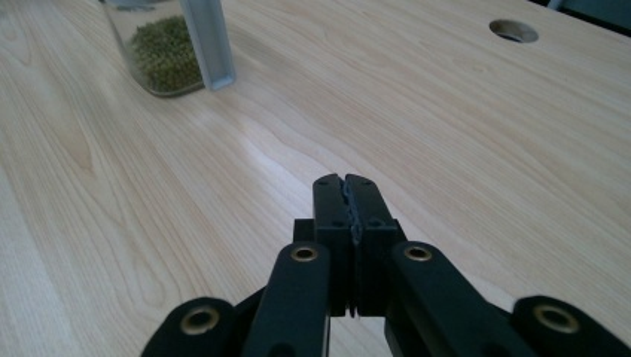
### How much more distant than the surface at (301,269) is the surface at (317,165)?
144 mm

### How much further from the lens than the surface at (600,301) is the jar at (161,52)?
54 mm

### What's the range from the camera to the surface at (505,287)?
166 mm

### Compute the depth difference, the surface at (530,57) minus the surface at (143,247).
133 mm

